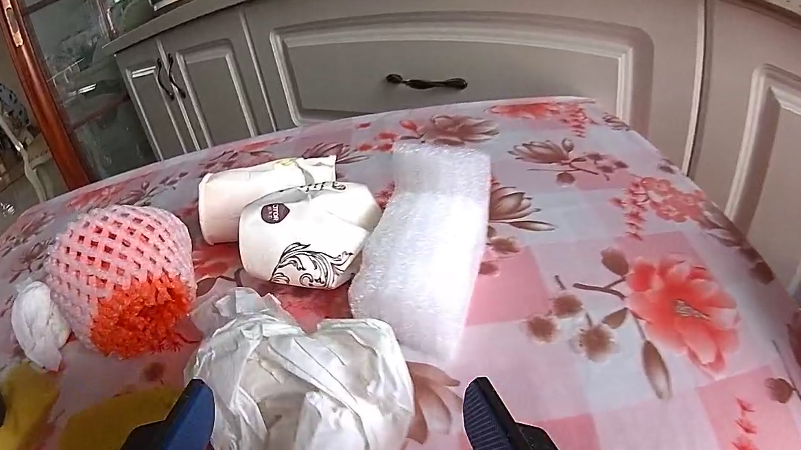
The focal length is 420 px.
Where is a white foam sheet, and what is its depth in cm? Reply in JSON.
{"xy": [425, 260], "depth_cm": 18.7}
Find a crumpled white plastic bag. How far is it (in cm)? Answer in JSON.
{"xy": [315, 411], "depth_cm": 11.8}
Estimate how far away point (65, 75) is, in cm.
115.9
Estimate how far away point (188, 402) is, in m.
0.104
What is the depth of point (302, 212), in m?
0.213
